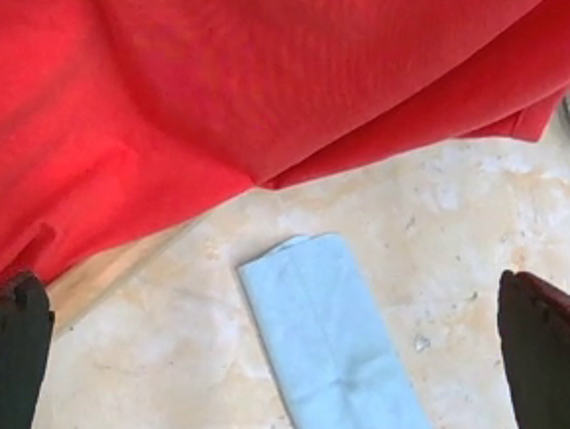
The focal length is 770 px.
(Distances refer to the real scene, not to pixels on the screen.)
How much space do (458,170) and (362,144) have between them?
0.174 meters

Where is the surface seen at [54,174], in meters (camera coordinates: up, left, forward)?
(0.016, 0.094, 0.311)

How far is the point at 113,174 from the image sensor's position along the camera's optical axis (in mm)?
320

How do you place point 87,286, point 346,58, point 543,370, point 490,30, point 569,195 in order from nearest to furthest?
point 543,370
point 490,30
point 346,58
point 87,286
point 569,195

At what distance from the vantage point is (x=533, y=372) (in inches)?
5.18

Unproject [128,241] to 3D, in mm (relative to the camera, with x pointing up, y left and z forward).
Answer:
(-11, 65, 316)

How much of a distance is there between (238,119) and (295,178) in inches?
1.48

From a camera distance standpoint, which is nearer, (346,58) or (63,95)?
(346,58)

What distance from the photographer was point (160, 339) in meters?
0.364

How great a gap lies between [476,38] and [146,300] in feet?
0.672

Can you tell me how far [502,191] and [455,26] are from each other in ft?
0.780

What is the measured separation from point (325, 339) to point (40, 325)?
0.259 meters

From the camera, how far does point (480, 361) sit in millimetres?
420

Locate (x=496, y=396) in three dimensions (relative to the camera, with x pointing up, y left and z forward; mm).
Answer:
(-98, -114, 418)

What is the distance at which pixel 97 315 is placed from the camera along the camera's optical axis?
357 mm

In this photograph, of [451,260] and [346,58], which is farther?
[451,260]

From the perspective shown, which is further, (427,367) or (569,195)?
(569,195)

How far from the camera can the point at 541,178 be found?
0.468m

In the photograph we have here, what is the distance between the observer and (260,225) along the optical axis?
1.303ft

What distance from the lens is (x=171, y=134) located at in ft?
1.051

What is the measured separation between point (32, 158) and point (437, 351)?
9.15 inches

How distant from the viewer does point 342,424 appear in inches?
15.09

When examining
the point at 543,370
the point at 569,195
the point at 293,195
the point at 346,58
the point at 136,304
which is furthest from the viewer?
the point at 569,195
